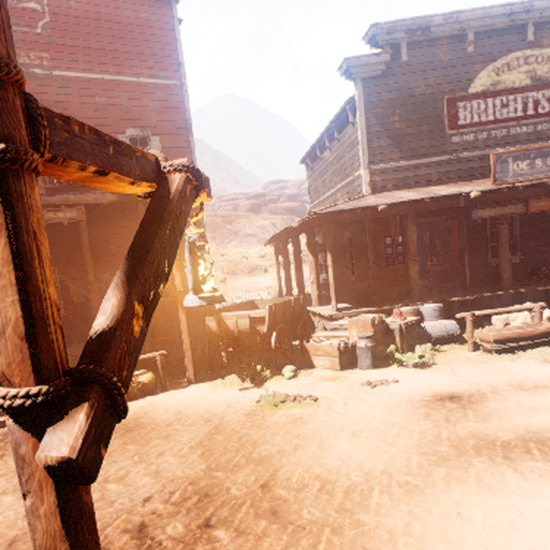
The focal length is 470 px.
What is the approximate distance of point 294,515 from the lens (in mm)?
4590

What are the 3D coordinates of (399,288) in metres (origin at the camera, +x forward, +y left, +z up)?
(14.70, -3.56, -0.52)

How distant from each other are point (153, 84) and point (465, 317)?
471 inches

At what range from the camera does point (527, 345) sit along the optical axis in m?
10.8

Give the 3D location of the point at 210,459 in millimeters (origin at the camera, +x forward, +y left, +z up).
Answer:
(6146, 896, -2569)

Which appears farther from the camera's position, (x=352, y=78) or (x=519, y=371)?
(x=352, y=78)

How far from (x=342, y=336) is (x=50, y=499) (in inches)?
422

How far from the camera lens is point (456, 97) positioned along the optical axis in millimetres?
15796

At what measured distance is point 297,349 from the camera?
13.9 meters

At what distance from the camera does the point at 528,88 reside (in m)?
16.1

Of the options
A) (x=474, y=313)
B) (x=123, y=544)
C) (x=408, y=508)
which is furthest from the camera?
(x=474, y=313)

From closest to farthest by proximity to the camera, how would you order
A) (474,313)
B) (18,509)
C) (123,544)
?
(123,544)
(18,509)
(474,313)

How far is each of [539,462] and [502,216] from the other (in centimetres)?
958

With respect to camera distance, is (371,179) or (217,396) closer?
(217,396)

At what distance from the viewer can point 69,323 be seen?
1371 cm

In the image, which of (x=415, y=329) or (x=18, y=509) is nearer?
(x=18, y=509)

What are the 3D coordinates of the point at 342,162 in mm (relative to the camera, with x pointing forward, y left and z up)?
(17503, -2162, 3743)

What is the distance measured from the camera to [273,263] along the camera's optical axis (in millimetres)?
44957

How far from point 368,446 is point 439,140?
11.8m

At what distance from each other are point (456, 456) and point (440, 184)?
11.4 meters

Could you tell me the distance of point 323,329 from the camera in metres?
14.3

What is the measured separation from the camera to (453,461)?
5666 mm

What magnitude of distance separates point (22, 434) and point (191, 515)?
13.4 ft
